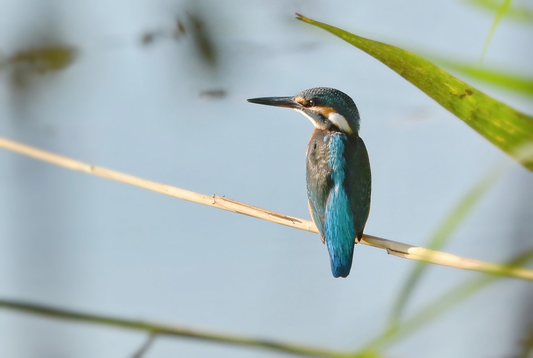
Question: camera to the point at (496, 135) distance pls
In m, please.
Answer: 0.282 m

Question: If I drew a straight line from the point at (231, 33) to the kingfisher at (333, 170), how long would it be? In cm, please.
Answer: 14.2 cm

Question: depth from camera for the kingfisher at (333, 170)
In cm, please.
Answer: 45.8 cm

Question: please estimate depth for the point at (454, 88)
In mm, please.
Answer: 296 mm

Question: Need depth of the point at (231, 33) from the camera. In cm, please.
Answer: 52.6 cm

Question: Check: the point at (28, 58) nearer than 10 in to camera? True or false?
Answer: False

